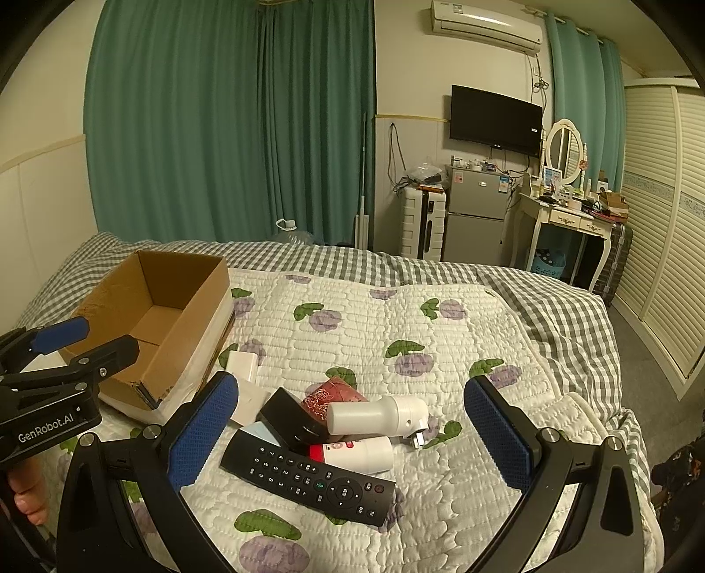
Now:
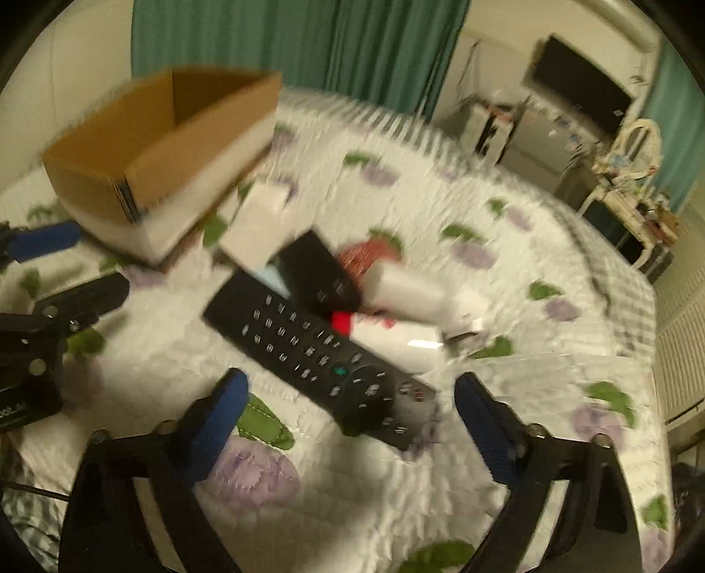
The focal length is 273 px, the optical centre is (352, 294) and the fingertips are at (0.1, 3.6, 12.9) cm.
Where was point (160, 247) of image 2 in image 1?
[170, 414]
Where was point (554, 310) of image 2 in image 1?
[498, 379]
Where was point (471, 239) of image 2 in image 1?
[411, 349]
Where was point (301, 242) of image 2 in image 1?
[276, 399]
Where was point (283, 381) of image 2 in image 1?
[285, 499]
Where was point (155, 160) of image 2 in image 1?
[157, 367]
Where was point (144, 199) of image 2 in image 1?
[157, 394]
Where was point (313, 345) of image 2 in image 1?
[298, 473]
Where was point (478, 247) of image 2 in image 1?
[419, 353]
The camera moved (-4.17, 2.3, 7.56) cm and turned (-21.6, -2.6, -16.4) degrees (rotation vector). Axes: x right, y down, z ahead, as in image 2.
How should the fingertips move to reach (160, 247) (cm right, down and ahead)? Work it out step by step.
In image 1: (170, 414)
Lens distortion: too large to triangulate
Depth by eye ≈ 16.9 cm
Right of the camera ≈ -14.8 cm
Down from the camera ≈ -3.7 cm
From the fingertips = (right, down, depth) - fingertips = (-14.8, -3.7, 16.9) - (0.1, 3.6, 12.9) = (-14.9, -7.3, 4.0) cm
Between the fingers? no
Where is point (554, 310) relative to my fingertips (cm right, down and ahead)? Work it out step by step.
In image 1: (498, 379)
Lens distortion: too large to triangulate
Depth by eye ≈ 21.6 cm
Right of the camera ≈ 20.2 cm
Down from the camera ≈ 1.6 cm
From the fingertips = (right, down, depth) - fingertips = (20.2, 1.6, 21.6) - (0.1, 3.6, 12.9) = (20.1, -2.0, 8.7) cm
Between the fingers? no
